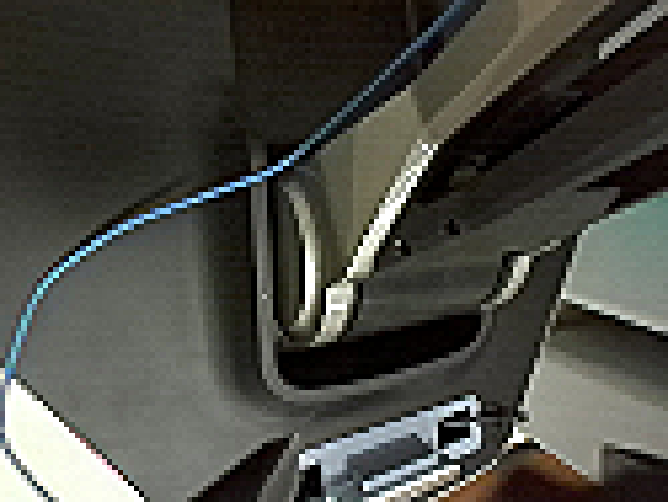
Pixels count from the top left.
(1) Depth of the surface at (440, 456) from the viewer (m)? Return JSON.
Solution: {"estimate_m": 0.405}
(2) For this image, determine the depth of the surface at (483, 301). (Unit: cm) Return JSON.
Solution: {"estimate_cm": 36.2}
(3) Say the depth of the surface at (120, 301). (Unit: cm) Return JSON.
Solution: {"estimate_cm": 31.1}
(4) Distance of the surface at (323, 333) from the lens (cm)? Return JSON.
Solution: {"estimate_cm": 30.1}
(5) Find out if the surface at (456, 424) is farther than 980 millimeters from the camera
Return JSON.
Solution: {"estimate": false}
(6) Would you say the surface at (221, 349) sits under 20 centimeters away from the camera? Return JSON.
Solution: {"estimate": false}
